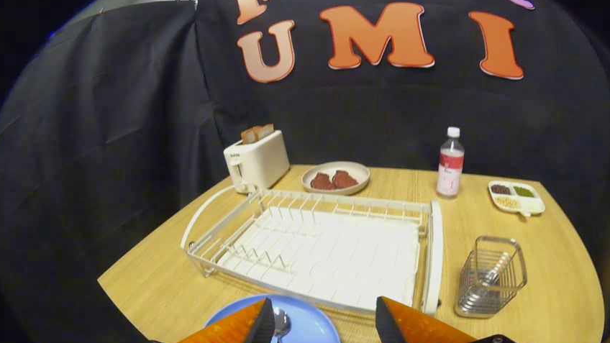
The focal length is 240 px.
Looking through the camera, the dish rack at (315, 252) is about 15.4 inches away.
The spot at pixel (411, 146) and the dish rack at (315, 252) are 20.7 inches apart.
The spot at pixel (414, 79) has a depth from the camera of 24.2 inches.
The spot at pixel (156, 105) is at a depth of 34.0 inches.
The camera's distance to the spot at pixel (411, 146) is greater than its distance to the spot at pixel (442, 83) by 5.3 inches.
